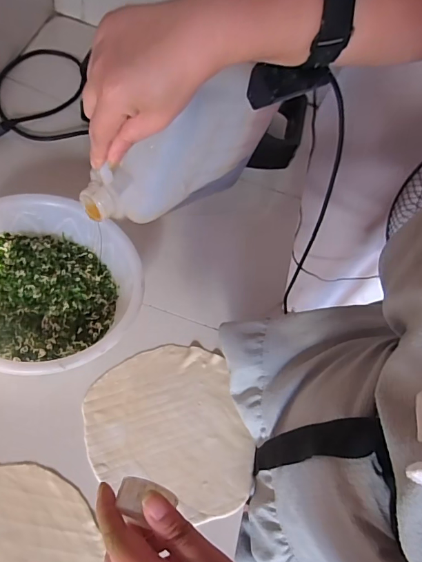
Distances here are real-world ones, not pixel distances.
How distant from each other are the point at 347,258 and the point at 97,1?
0.919 meters

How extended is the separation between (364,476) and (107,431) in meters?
0.289

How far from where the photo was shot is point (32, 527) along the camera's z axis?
14.73 inches

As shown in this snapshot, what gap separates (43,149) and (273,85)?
0.432 metres

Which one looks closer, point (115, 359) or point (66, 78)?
point (115, 359)

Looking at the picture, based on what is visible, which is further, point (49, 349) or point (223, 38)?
point (49, 349)

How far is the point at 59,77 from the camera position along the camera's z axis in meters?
0.769

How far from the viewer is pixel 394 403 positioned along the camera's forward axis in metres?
0.256

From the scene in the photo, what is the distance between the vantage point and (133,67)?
0.970 ft

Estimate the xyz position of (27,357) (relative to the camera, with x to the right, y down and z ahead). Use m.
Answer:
(-0.225, 0.094, 0.450)

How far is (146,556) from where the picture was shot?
196 millimetres

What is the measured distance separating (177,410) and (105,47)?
384mm

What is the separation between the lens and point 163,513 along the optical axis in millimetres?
209

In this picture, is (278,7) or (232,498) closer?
(278,7)

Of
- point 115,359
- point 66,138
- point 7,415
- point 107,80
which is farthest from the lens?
point 66,138

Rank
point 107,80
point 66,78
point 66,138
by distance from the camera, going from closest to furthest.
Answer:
point 107,80 < point 66,138 < point 66,78

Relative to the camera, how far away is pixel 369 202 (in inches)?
42.96

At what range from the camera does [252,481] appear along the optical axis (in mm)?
475

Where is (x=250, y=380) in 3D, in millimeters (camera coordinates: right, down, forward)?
(45, 123, 475)

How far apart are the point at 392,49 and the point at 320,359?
0.257 metres

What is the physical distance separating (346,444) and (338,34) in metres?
0.297

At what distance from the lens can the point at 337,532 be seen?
31.5 cm

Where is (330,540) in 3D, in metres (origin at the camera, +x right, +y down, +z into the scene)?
(0.102, 0.225, 0.329)
